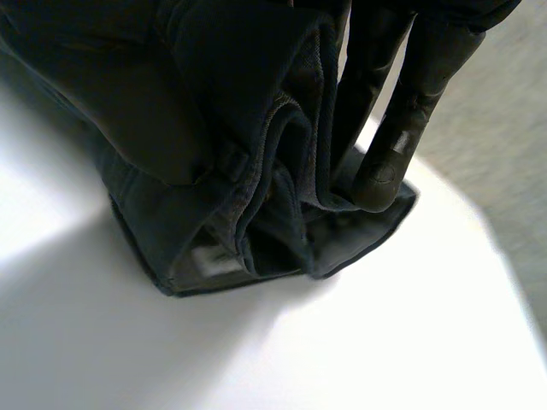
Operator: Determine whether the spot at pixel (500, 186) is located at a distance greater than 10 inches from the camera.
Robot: Yes.
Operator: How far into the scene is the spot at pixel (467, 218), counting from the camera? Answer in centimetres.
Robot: 57.2 centimetres.
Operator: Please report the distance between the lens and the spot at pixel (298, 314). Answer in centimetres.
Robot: 19.5 centimetres.
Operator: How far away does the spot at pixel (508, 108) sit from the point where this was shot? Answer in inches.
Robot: 23.3 inches.
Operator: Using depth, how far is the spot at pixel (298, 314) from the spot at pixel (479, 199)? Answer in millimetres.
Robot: 630 millimetres.
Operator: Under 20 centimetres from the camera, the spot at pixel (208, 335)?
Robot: Yes.
